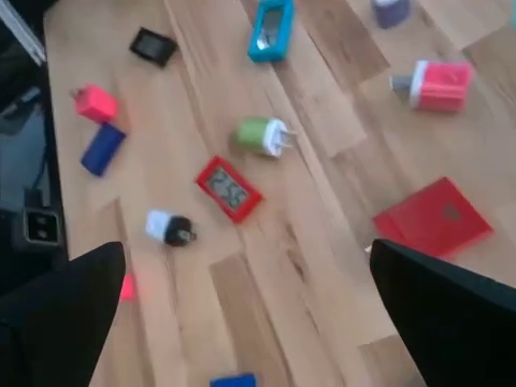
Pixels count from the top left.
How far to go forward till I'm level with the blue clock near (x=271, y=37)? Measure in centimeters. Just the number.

28.7

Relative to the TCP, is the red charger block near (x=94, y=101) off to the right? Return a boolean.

false

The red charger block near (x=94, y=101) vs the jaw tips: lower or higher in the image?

higher

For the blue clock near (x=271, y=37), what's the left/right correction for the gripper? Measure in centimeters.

3.8 to the right

